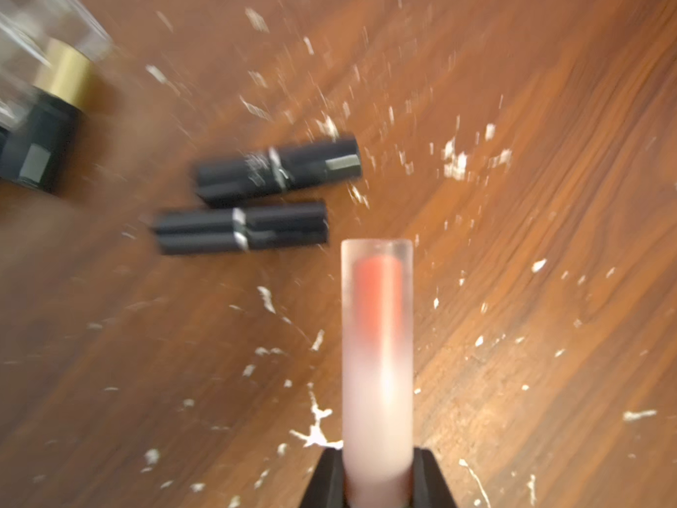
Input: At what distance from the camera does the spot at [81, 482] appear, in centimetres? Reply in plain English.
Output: The spot at [81, 482] appears at a camera distance of 15.9 cm.
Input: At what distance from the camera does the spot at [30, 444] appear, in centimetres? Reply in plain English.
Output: The spot at [30, 444] appears at a camera distance of 16.2 cm.
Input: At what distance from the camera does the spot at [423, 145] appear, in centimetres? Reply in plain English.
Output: The spot at [423, 145] appears at a camera distance of 17.9 cm.
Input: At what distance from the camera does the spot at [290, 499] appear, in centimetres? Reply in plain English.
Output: The spot at [290, 499] appears at a camera distance of 15.4 cm.
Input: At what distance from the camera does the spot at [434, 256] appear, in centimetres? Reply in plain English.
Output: The spot at [434, 256] appears at a camera distance of 17.0 cm.
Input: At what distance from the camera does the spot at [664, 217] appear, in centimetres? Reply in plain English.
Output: The spot at [664, 217] appears at a camera distance of 17.1 cm.
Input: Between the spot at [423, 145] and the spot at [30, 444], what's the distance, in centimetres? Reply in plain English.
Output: A straight line from the spot at [423, 145] to the spot at [30, 444] would be 22.9 cm long.
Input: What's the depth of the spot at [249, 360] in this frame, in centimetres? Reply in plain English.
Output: The spot at [249, 360] sits 16.4 cm from the camera.
